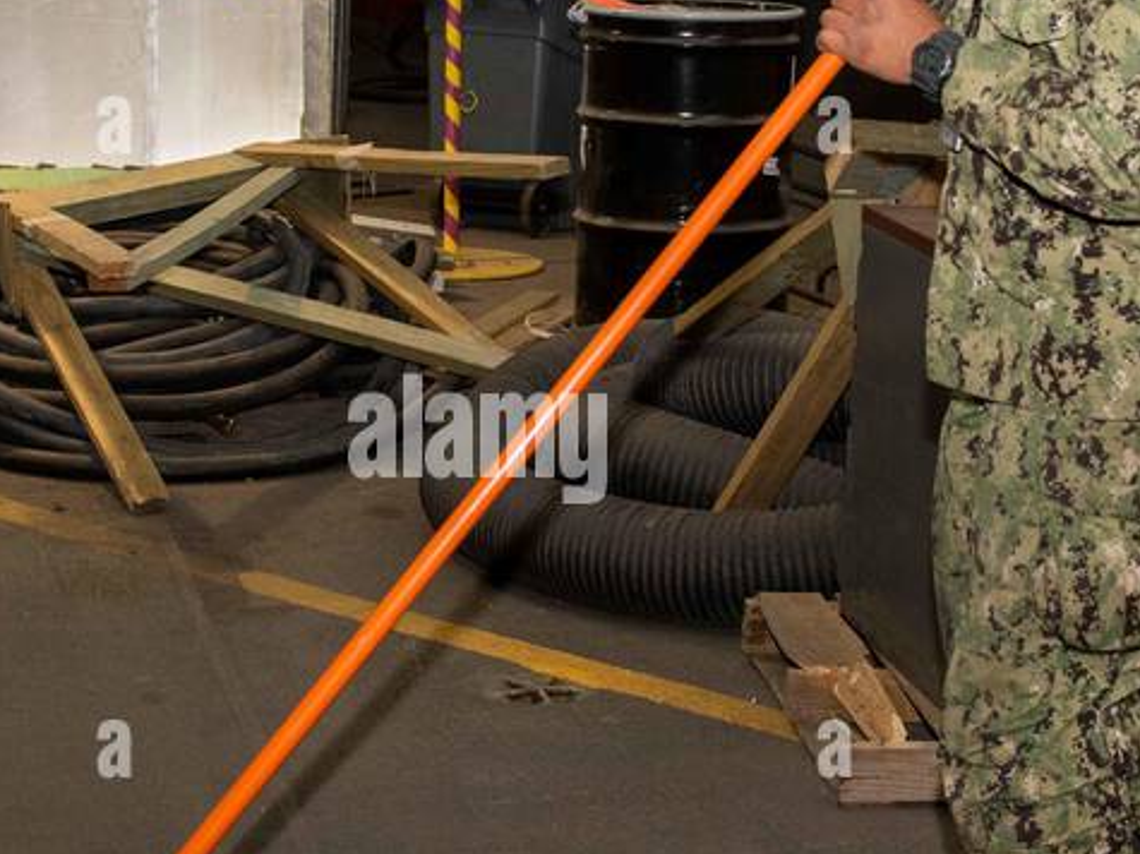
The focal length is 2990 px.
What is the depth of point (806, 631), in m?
6.63
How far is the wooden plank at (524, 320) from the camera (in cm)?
1015.6
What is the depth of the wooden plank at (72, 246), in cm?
862.5
